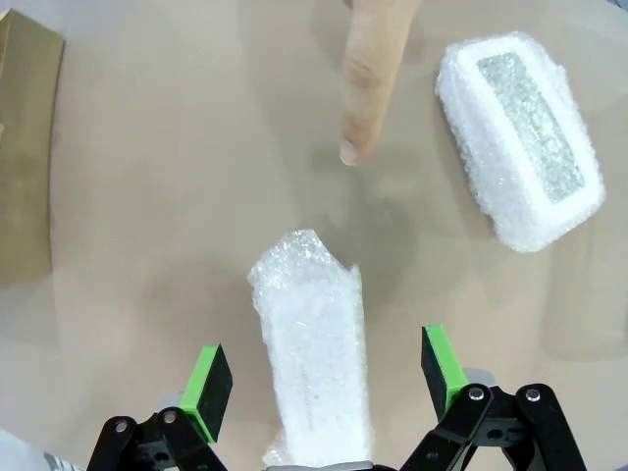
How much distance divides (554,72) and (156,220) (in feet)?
1.079

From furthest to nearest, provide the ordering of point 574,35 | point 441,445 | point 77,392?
point 77,392 > point 574,35 > point 441,445

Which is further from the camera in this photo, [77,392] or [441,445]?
[77,392]

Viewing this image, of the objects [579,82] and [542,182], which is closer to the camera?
[542,182]

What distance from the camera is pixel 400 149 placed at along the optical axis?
0.261 metres

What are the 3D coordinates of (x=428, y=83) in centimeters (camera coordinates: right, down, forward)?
(8.8, -12.5, 25.5)

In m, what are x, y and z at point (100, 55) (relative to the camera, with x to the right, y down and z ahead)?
(-0.201, -0.172, 0.256)

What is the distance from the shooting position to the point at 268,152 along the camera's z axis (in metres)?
0.263

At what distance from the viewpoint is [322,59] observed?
10.04 inches

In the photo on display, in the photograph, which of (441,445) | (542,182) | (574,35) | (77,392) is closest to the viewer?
(441,445)

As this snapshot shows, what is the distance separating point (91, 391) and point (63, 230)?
163 mm

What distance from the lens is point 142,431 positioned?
0.090 metres

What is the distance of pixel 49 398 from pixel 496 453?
48.8 centimetres

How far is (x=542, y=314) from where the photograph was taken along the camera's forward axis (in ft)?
0.892

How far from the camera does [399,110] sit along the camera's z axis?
258 millimetres

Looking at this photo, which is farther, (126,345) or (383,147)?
(126,345)

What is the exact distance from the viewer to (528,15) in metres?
0.245

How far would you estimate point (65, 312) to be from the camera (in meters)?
0.281

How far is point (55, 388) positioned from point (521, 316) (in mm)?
474

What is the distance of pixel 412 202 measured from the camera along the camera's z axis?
265 mm

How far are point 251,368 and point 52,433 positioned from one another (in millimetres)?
294

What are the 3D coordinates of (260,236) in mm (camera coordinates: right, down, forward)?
(-43, -3, 270)

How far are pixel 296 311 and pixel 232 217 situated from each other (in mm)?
109
